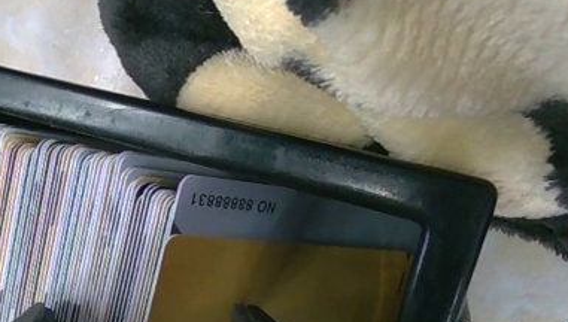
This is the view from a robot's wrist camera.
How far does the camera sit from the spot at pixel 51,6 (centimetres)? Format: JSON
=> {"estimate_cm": 22.1}
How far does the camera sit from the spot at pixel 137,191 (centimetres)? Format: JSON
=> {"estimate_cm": 13.4}
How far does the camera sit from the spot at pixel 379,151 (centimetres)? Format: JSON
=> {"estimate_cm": 13.1}
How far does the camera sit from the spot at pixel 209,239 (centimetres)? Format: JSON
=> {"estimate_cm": 13.5}
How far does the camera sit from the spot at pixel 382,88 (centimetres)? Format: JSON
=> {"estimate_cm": 8.8}
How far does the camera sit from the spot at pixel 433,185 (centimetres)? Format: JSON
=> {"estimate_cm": 12.0}
